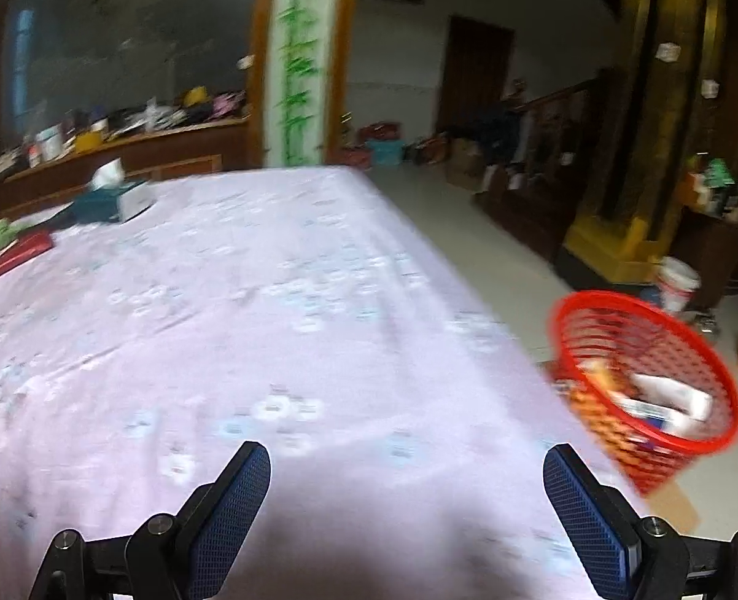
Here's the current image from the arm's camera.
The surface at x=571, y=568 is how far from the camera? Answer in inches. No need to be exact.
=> 5 in
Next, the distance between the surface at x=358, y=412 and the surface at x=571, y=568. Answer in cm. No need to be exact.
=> 16 cm
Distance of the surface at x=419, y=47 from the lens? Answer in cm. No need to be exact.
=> 391 cm
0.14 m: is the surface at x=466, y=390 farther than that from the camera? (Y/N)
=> Y
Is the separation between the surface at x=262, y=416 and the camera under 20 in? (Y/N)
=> Y
